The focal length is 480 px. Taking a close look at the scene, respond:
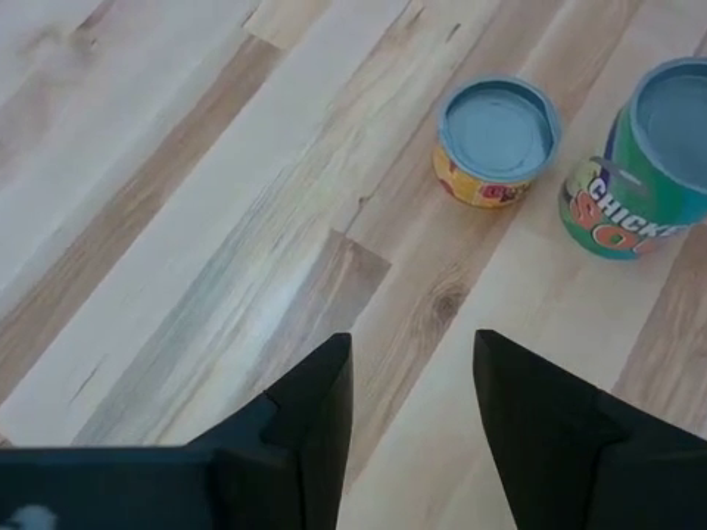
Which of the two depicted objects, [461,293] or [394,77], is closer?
[461,293]

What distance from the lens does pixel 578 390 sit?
0.073m

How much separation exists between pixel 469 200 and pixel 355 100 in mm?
96

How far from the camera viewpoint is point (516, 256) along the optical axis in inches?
10.33

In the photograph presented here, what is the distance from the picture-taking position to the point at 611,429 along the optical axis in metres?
0.061

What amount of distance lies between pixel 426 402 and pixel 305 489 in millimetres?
190

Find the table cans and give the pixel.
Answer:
[497,140]

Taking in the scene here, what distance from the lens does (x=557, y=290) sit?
0.256 m

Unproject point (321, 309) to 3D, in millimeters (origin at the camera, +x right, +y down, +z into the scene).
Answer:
(-17, 24, 259)

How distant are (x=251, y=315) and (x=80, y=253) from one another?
0.107 metres

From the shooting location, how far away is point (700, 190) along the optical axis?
180 mm

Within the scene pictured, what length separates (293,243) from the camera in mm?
271

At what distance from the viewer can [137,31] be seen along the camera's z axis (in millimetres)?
319

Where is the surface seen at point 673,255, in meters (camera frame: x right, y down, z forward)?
(0.178, -0.005, 0.258)

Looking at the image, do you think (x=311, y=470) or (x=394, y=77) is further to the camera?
(x=394, y=77)

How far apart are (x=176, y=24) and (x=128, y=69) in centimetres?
4.4

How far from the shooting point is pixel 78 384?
0.254m

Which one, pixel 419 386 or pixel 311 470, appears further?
pixel 419 386
